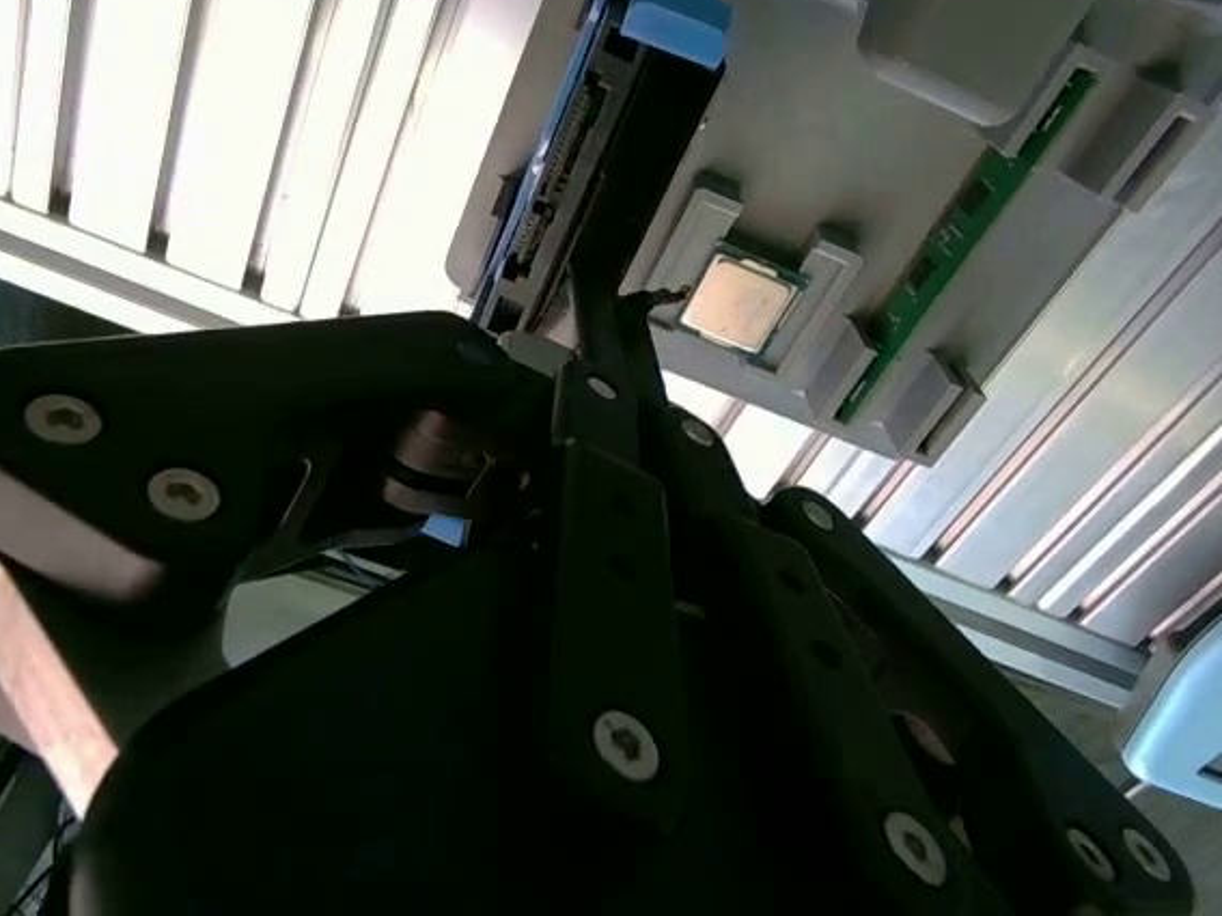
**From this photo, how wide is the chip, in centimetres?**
3.1 cm

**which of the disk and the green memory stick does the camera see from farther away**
The green memory stick

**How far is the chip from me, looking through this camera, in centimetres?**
30.5 cm

